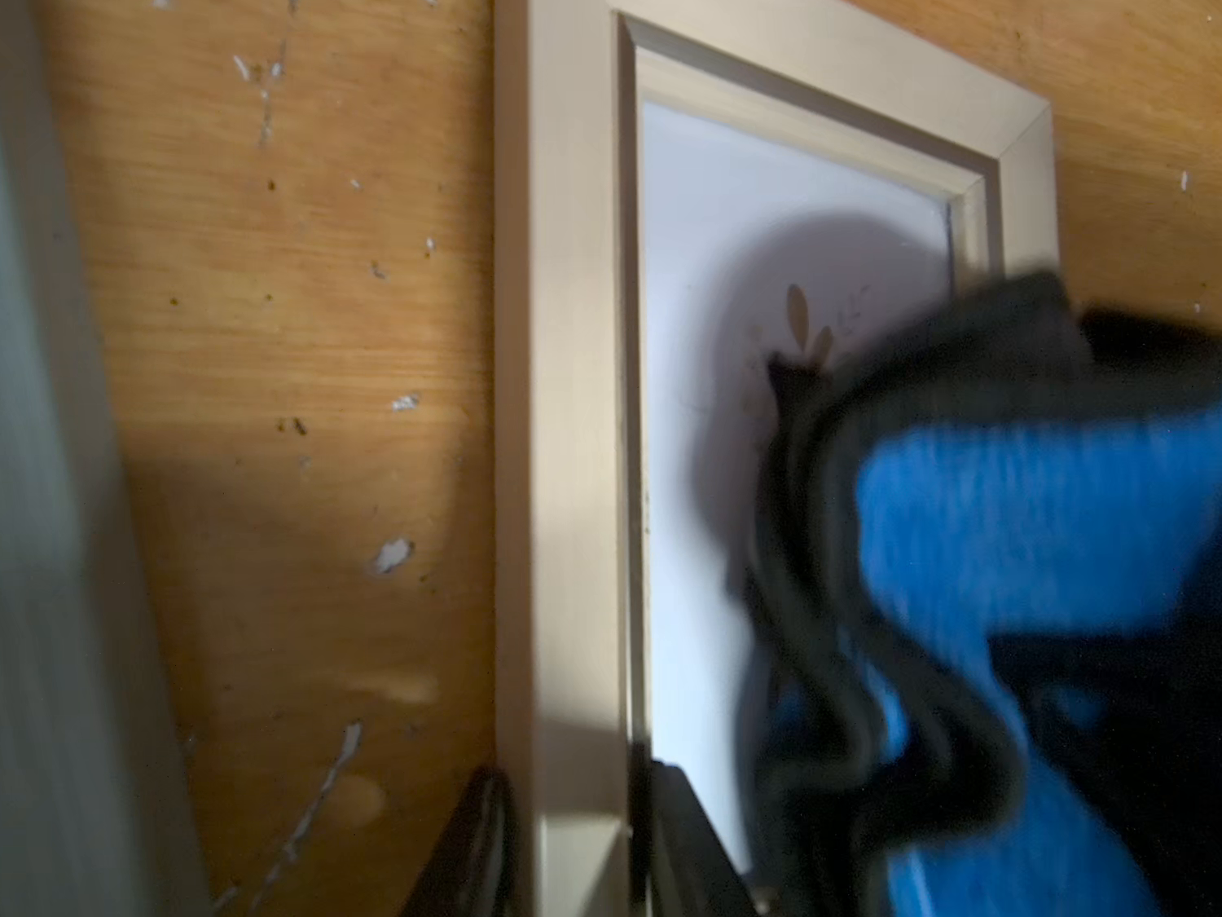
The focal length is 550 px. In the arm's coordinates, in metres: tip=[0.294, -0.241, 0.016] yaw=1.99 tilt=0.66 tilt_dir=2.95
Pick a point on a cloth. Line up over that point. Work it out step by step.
Cloth: pixel (1035, 510)
Going straight down, the gripper lands at: (558, 786)
Error right in the picture ≈ 0.071 m
Error up in the picture ≈ 0.045 m
Picture right, in the arm's axes = (cos(yaw), sin(yaw)) = (cos(1.99), sin(1.99)) = (-0.407, 0.913)
Picture up, in the arm's axes = (-sin(yaw), cos(yaw)) = (-0.913, -0.407)
Move = error right × picture right + error up × picture up = 0.071 × (-0.407, 0.913) + 0.045 × (-0.913, -0.407) = (-0.070, 0.047) m
Target = tip + move = (0.294, -0.241) + (-0.070, 0.047) = (0.224, -0.194) m
Distance to move = √((-0.070)² + 0.047²) = 0.084 m
Already lined up (within 0.02 m)? 0.084 ≥ 0.02, so no
